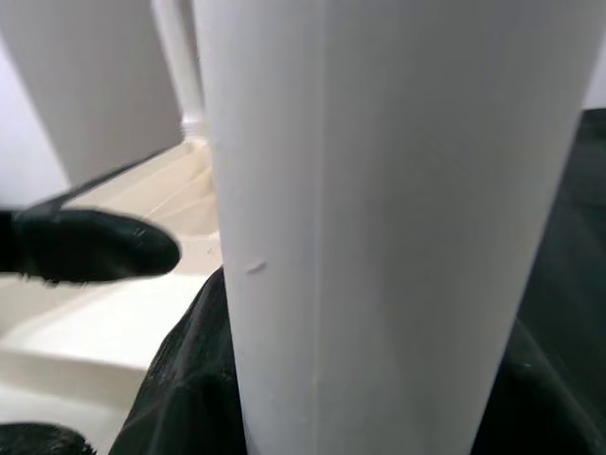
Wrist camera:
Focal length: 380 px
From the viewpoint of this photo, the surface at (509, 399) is 0.061 metres away.
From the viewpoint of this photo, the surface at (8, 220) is 0.141 metres away.
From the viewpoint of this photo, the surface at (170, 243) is 0.157 metres away.
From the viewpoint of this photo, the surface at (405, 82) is 0.042 metres away.
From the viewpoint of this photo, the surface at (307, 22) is 0.042 metres away.
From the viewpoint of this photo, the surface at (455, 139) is 0.045 metres away.
